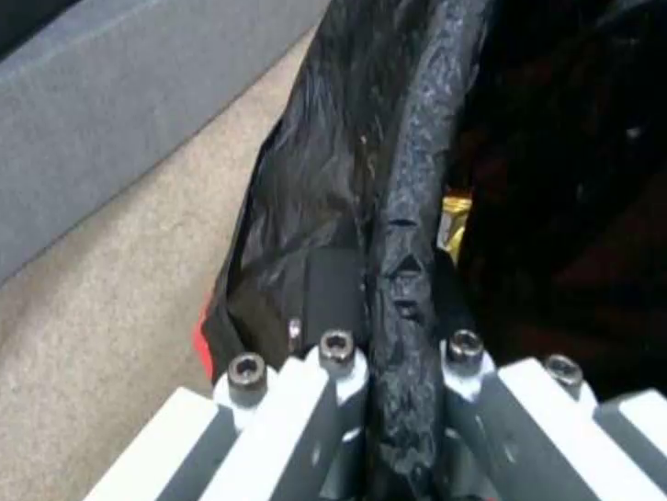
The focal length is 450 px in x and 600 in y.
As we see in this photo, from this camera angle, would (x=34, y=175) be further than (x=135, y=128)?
No

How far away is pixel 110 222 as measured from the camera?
54.7 cm

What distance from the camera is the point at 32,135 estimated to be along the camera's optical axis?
43.9 centimetres

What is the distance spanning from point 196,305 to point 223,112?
24.6 cm

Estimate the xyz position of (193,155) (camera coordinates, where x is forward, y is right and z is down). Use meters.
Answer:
(0.609, -0.191, -0.097)

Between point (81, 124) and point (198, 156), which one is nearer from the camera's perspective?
point (81, 124)

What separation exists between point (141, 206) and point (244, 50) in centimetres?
21.8

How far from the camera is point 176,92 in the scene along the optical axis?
561 millimetres

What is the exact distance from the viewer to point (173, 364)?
18.53 inches

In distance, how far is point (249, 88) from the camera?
0.679 meters

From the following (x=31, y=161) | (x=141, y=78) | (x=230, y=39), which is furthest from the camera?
(x=230, y=39)

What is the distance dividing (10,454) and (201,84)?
377 mm

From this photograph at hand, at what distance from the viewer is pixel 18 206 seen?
0.463 meters

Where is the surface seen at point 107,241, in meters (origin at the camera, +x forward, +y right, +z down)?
(0.534, -0.272, -0.008)

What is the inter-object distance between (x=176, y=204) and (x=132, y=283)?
0.320 ft

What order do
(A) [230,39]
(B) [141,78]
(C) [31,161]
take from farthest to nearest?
(A) [230,39] → (B) [141,78] → (C) [31,161]

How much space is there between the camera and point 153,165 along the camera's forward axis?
0.585 m

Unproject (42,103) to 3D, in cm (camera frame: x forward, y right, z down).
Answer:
(43.4, -28.6, -10.9)

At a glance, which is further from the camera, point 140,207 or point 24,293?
point 140,207

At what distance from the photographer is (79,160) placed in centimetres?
49.5

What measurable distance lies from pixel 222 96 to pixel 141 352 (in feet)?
0.972

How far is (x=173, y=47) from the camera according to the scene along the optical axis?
1.718 ft

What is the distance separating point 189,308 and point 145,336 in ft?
0.167
